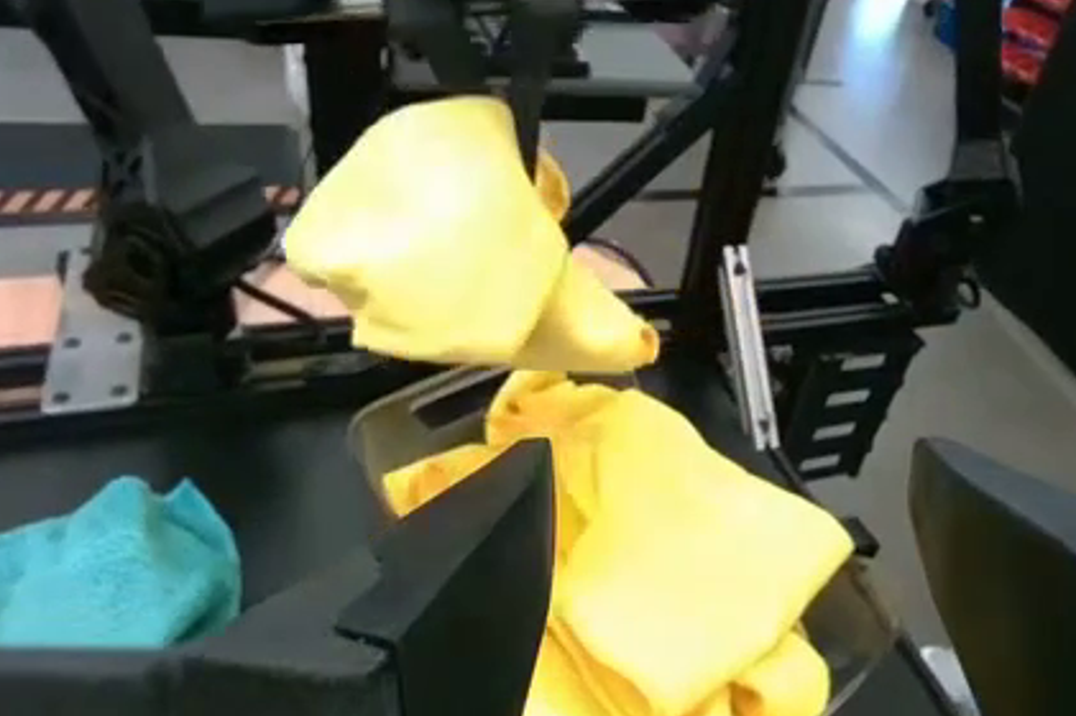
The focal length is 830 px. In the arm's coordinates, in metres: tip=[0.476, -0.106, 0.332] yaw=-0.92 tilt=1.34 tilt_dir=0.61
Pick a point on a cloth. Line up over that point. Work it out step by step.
Cloth: at (425, 233)
Spot straight below the gripper: below the picture
Error right in the picture: about -0.079 m
Error up in the picture: about 0.165 m
Picture right, in the arm's axes = (cos(yaw), sin(yaw)) = (cos(-0.92), sin(-0.92)) = (0.606, -0.796)
Picture up, in the arm's axes = (-sin(yaw), cos(yaw)) = (0.796, 0.606)
Move = error right * picture right + error up * picture up = -0.079 * (0.606, -0.796) + 0.165 * (0.796, 0.606) = (0.083, 0.163) m
Target = tip + move = (0.476, -0.106) + (0.083, 0.163) = (0.559, 0.057) m
Distance to move = sqrt(0.083^2 + 0.163^2) = 0.183 m
Lined up already (within 0.02 m)? 0.183 >= 0.02, so no
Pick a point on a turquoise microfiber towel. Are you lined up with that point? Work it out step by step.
Turquoise microfiber towel: at (111, 574)
Spot straight below the gripper: below the picture
Error right in the picture: about -0.224 m
Error up in the picture: about 0.175 m
Picture right, in the arm's axes = (cos(yaw), sin(yaw)) = (cos(-0.92), sin(-0.92)) = (0.606, -0.796)
Picture up, in the arm's axes = (-sin(yaw), cos(yaw)) = (0.796, 0.606)
Move = error right * picture right + error up * picture up = -0.224 * (0.606, -0.796) + 0.175 * (0.796, 0.606) = (0.004, 0.284) m
Target = tip + move = (0.476, -0.106) + (0.004, 0.284) = (0.480, 0.178) m
Distance to move = sqrt(0.004^2 + 0.284^2) = 0.284 m
Lined up (within 0.02 m)? 0.284 >= 0.02, so no
